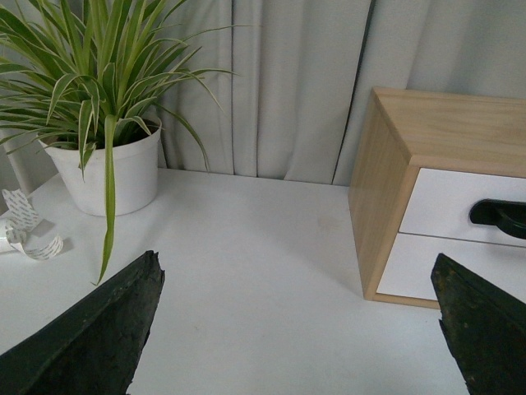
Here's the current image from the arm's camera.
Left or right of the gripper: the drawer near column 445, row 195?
right
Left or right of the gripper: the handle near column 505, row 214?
right
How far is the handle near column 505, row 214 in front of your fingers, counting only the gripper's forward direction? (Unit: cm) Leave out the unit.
18.9
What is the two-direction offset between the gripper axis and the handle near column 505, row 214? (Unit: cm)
right by 22.6, down by 9.9
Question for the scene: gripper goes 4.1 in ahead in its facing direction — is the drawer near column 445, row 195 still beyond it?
yes
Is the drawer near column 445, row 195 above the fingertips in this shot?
yes
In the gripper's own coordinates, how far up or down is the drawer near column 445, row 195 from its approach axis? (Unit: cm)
down by 8.9
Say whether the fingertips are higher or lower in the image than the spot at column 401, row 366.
higher
